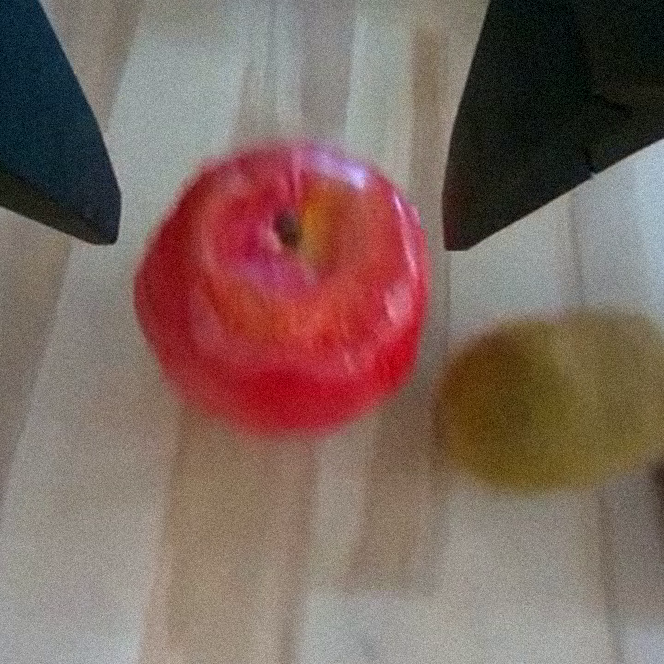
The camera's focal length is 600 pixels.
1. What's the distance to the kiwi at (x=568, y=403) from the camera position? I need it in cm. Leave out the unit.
15.8
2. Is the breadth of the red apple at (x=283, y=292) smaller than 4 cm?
no
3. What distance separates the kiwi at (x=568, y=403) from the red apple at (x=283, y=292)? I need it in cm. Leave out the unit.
8.3
